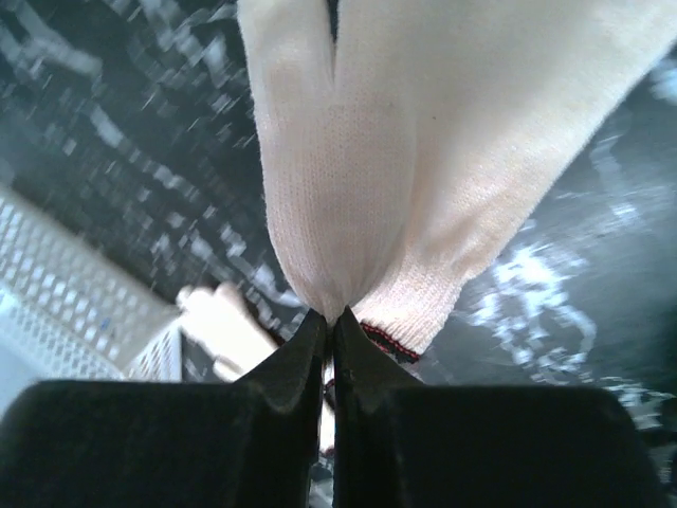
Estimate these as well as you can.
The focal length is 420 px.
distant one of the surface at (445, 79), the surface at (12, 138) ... the surface at (12, 138)
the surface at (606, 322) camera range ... 7.6 inches
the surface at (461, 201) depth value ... 6.7 inches
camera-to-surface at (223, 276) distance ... 13.3 inches
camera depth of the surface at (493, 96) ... 6.0 inches
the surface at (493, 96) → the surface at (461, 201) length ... 1.6 inches
